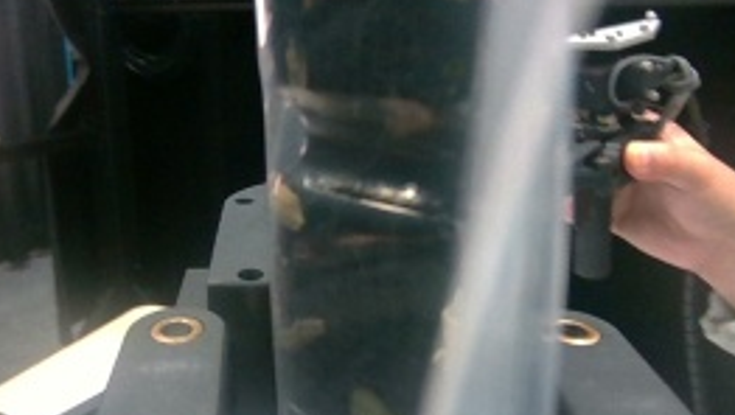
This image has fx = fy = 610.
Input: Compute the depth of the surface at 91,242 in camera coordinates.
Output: approx. 147.9cm
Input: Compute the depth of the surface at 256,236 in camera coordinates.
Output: approx. 10.1cm
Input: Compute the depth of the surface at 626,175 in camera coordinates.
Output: approx. 39.1cm
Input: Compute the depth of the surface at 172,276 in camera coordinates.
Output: approx. 150.3cm
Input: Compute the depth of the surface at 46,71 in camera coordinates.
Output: approx. 231.3cm
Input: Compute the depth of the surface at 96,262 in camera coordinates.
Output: approx. 149.2cm
